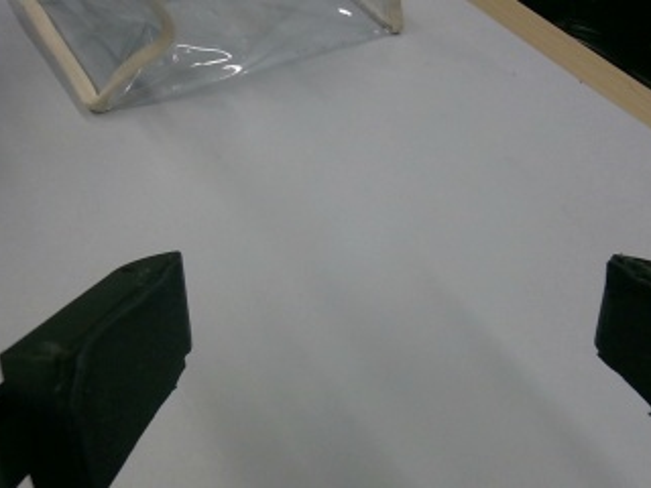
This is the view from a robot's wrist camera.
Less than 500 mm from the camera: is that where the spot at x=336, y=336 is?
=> yep
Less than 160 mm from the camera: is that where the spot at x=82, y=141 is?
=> nope
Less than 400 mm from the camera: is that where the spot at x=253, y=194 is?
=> yep
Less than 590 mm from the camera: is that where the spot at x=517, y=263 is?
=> yep
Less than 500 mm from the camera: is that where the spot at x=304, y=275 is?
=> yep
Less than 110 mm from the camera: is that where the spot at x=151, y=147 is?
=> nope
